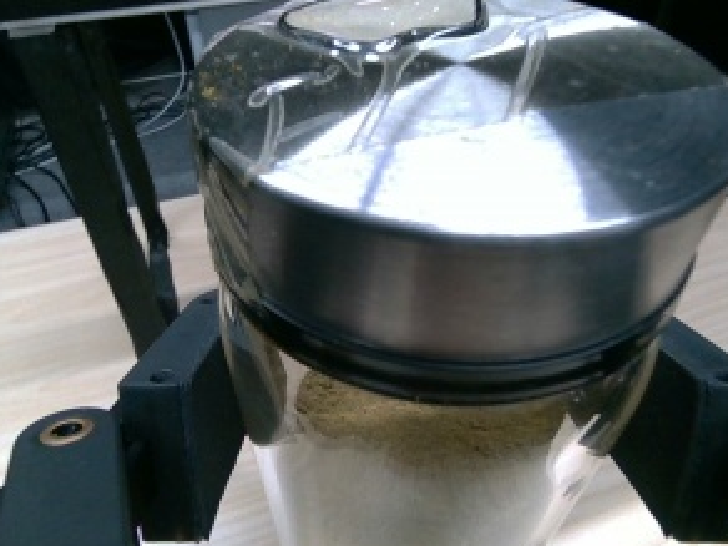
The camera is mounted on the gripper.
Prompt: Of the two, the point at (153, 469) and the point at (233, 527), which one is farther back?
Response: point at (233, 527)

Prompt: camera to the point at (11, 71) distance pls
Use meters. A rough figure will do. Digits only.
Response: 1.76

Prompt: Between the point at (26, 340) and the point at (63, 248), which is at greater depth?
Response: point at (63, 248)

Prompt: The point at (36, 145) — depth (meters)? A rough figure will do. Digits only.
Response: 1.75

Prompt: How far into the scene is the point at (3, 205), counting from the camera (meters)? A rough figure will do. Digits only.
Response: 1.42

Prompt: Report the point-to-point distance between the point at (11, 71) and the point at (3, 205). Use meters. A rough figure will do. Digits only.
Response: 0.62

